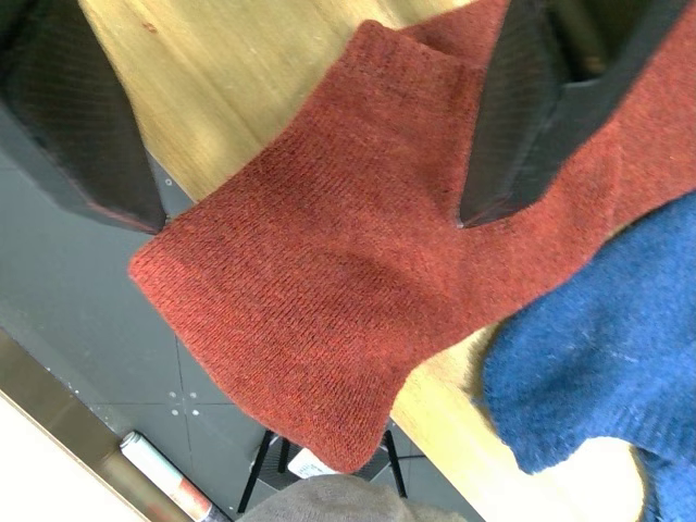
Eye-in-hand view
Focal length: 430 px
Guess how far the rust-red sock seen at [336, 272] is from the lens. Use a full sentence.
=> The z-distance from the camera to the rust-red sock seen at [336, 272] is 11.0 cm.
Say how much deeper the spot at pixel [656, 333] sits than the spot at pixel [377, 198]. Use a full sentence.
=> The extra depth of the spot at pixel [656, 333] over the spot at pixel [377, 198] is 3.0 cm.
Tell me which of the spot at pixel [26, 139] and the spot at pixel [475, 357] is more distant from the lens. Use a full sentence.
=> Of the spot at pixel [26, 139] and the spot at pixel [475, 357], the one with the larger depth is the spot at pixel [475, 357].
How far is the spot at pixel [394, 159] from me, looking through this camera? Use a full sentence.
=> From the lens, the spot at pixel [394, 159] is about 10.8 cm away.
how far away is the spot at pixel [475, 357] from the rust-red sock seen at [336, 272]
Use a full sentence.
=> distance from the rust-red sock seen at [336, 272] to the spot at pixel [475, 357] is roughly 6.5 cm
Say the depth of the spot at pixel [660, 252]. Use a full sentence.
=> Seen from the camera, the spot at pixel [660, 252] lies at a depth of 13.0 cm.
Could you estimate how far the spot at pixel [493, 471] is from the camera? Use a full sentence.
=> By my estimate, the spot at pixel [493, 471] is 15.8 cm from the camera.
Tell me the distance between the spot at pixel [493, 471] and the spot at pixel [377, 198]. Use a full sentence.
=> The estimated distance from the spot at pixel [377, 198] to the spot at pixel [493, 471] is 11.6 cm.
